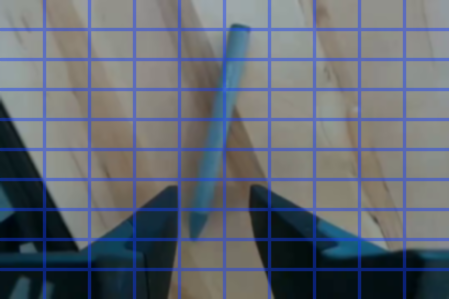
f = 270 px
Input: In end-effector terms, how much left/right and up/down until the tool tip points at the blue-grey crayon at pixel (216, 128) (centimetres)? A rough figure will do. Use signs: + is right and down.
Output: (+0, -3)
